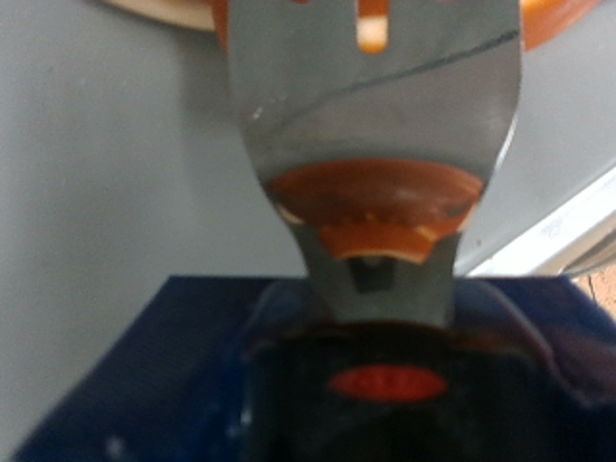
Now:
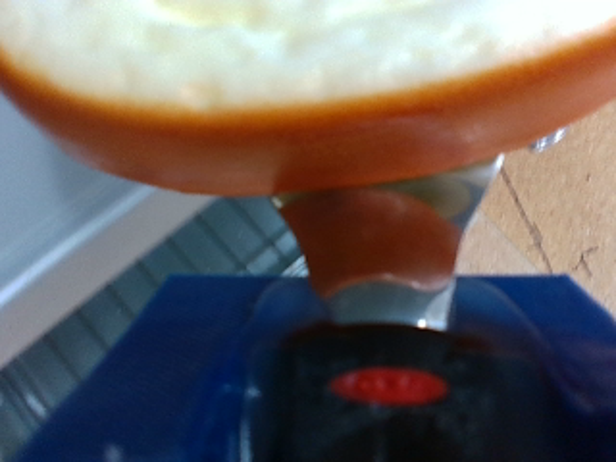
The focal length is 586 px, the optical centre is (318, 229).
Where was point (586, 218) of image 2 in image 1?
out of view
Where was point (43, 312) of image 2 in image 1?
out of view
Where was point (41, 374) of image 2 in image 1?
out of view
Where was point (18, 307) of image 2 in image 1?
out of view
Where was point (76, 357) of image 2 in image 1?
out of view
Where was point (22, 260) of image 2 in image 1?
out of view
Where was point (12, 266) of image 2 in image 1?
out of view
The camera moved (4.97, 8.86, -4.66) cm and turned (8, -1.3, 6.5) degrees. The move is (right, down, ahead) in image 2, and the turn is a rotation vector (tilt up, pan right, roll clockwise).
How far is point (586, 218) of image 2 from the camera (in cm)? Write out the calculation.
In image 1: out of view, so can't triangulate
Estimated depth ~ 42.0 cm
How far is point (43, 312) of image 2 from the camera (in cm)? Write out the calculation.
In image 1: out of view, so can't triangulate
Estimated depth ~ 18.2 cm
